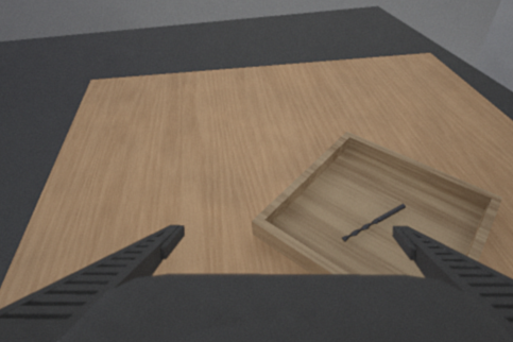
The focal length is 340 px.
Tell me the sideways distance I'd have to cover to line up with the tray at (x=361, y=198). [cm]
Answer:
From here, 5.2 centimeters right.
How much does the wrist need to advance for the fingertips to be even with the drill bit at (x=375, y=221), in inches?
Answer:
2.7 inches more.
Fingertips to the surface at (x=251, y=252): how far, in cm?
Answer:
Close to 6.8 centimeters.
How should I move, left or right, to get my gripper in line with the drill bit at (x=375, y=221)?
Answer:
I'm going with right.
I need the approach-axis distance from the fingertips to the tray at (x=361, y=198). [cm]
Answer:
Approx. 9.0 centimeters.
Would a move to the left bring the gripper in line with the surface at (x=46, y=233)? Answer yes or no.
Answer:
yes
